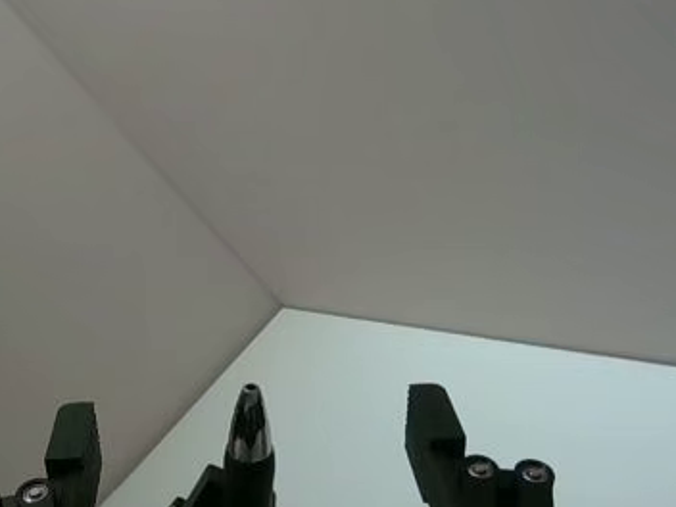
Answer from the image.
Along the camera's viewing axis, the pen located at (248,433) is 167 mm out.
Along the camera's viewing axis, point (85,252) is 844 mm out.
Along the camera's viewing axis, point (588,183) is 396 mm out.
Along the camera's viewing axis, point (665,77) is 313 mm out.
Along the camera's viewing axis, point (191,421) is 873 mm out.
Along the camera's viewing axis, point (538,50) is 341 mm out.
